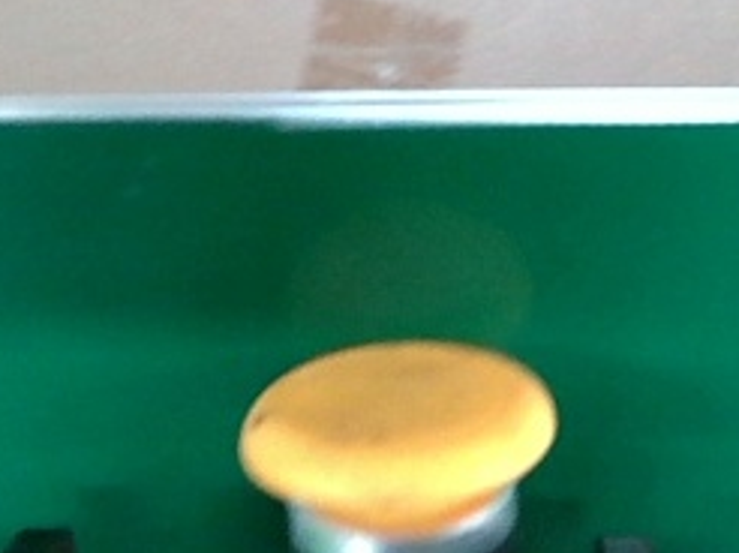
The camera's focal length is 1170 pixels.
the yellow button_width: 3.8 cm
